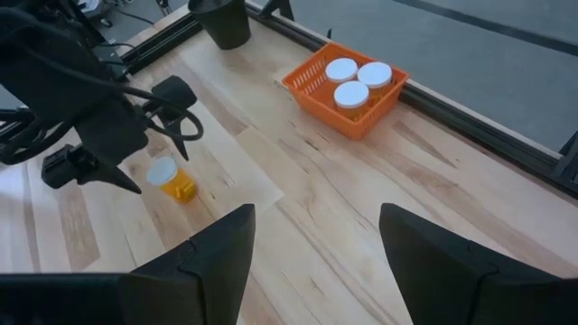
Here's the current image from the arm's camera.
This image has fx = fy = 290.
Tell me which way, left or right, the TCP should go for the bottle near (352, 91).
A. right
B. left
A.
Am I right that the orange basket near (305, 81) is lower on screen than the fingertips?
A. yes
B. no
B.
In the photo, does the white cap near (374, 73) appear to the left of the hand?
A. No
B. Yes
A.
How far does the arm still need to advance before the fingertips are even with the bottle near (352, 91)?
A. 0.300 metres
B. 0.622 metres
A.
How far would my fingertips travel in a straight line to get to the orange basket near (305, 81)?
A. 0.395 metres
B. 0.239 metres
A.
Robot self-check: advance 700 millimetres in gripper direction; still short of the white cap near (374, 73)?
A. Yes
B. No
B.
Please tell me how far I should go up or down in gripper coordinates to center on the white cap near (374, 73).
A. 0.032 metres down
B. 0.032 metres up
B.
